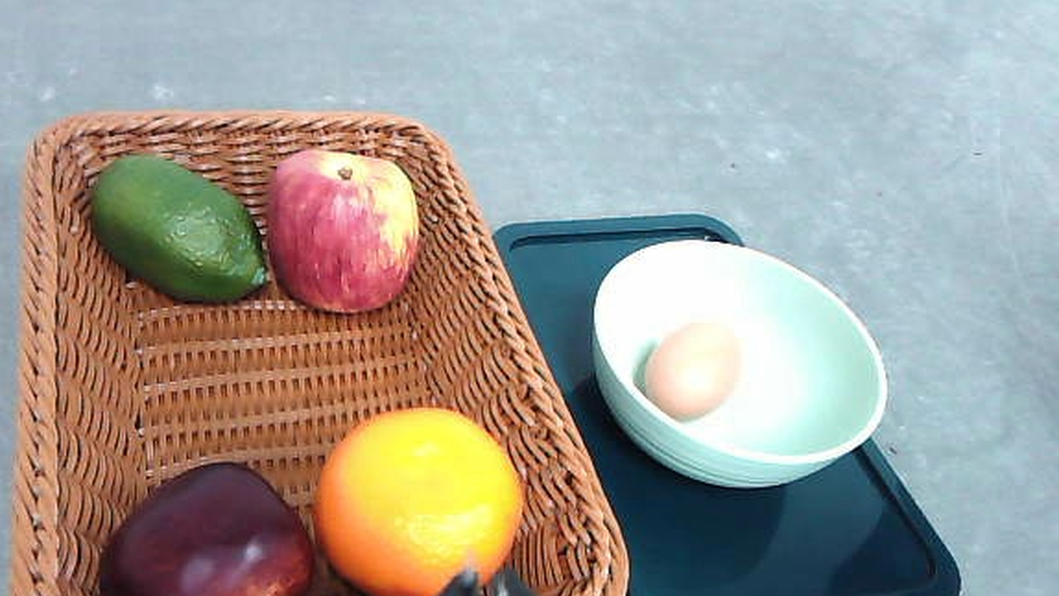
### Which object has the greater depth, the tray at pixel (746, 572) or the orange?
A. the tray
B. the orange
A. the tray

### How wide should I open the fingers to get around the red apple at pixel (344, 220)?
A. 3 inches
B. 5 inches
C. 11 inches
A. 3 inches

### From this vantage point, how far off is the red apple at pixel (344, 220)?
A. 14 inches
B. 28 inches
C. 56 inches
A. 14 inches

### what depth is the basket at
A. 25 inches
B. 15 inches
C. 8 inches
B. 15 inches

### Estimate the distance that separates the basket at pixel (146, 386) and the tray at pixel (746, 572).
A. 11 inches
B. 8 inches
A. 11 inches

